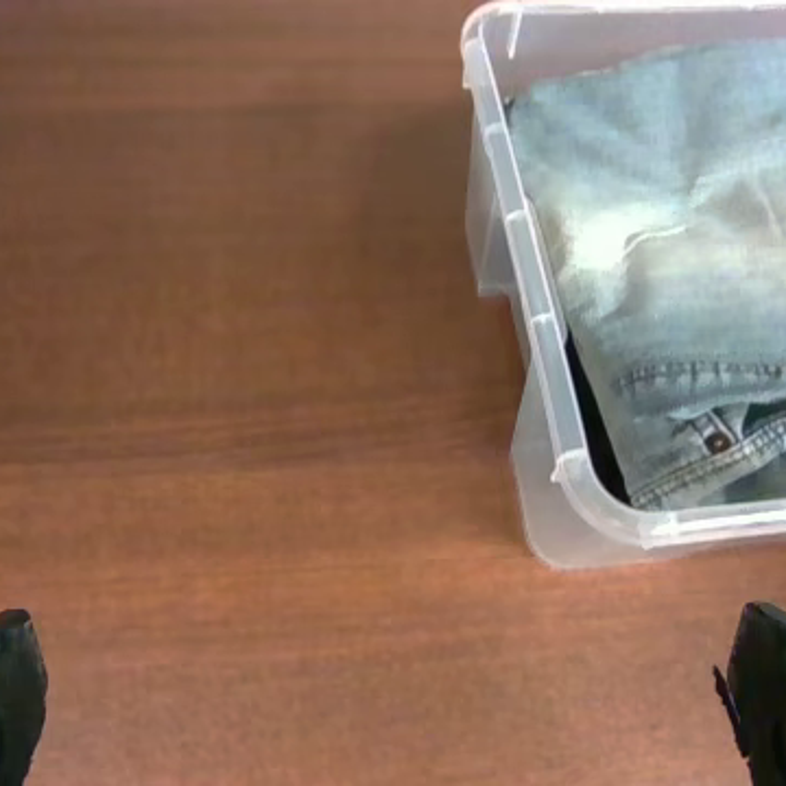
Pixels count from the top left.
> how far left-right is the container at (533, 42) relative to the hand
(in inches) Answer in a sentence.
The lateral offset of the container from the gripper fingertips is 2.9 in right.
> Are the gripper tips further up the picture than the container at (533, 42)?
No.
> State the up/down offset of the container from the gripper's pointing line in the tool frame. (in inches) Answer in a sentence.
In the tool frame, the up-or-down offset from the tool line to the container is 3.0 in up.
